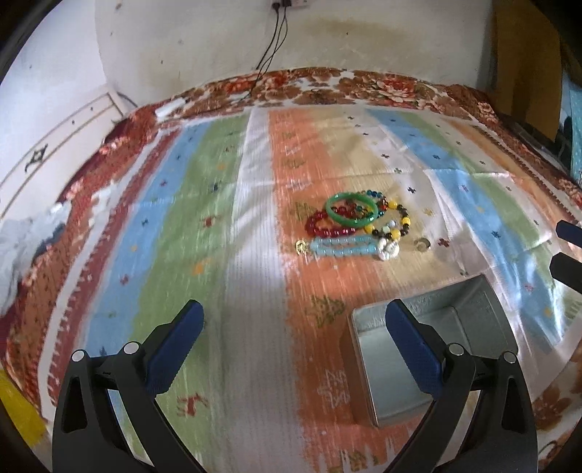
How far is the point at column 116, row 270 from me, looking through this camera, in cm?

26.1 cm

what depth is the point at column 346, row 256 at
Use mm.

267 mm

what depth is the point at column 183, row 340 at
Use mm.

82 mm

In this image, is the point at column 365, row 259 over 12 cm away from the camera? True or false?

true

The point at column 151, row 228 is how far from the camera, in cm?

31.4 cm

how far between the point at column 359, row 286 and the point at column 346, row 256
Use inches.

1.7 in

